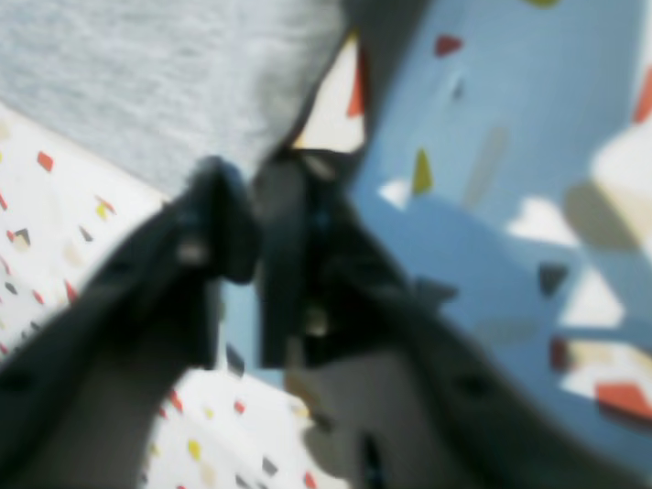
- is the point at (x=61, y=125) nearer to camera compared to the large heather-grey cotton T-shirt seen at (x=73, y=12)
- no
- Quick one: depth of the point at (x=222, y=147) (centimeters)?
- Estimated at 11.5 centimeters.
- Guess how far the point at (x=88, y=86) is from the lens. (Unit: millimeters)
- I'd estimate 126 millimeters.
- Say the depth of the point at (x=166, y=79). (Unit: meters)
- The camera is 0.112 meters from the point at (x=166, y=79).
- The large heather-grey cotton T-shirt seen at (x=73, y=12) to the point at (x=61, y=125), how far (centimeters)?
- ~3.7 centimeters
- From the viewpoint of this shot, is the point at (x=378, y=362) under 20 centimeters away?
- yes
